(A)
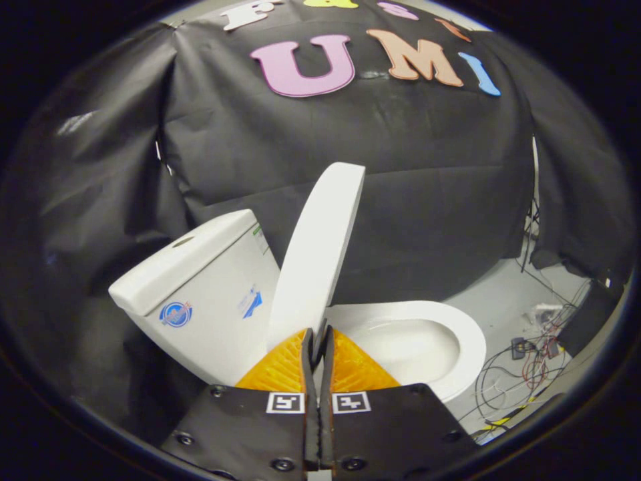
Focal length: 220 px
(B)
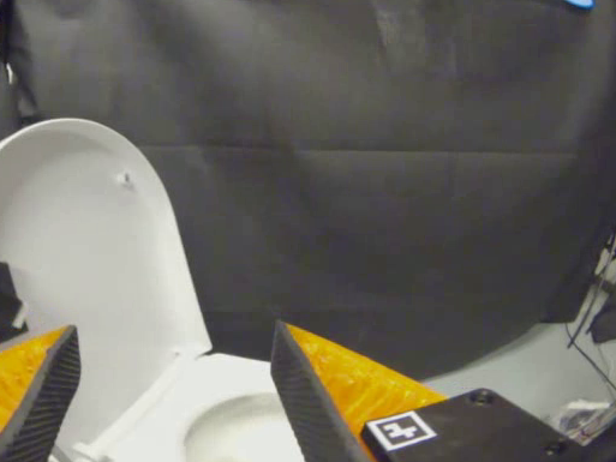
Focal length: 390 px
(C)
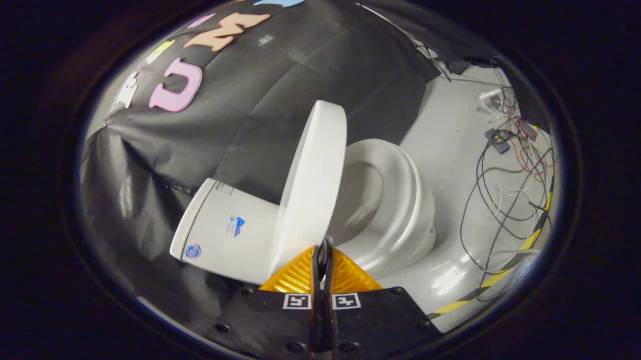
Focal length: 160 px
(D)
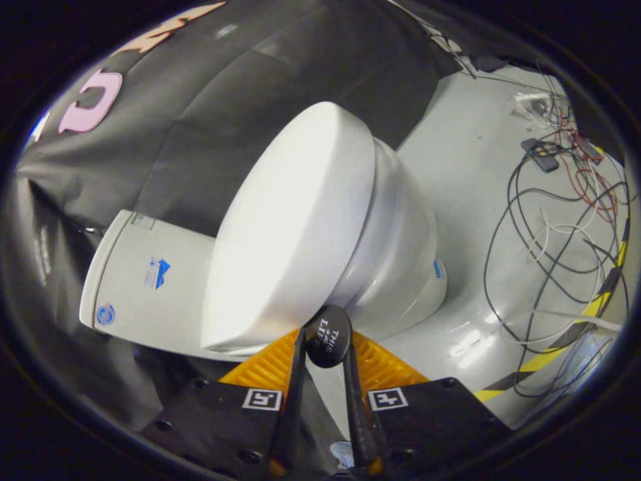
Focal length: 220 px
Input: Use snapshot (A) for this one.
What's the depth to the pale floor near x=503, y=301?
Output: 61.0 cm or so.
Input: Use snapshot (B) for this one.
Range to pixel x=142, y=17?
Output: Depth: 50.2 cm.
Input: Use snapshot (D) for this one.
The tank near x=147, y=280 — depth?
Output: Approximately 26.7 cm.
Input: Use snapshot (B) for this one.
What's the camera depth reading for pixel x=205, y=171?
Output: It's about 57.9 cm away.
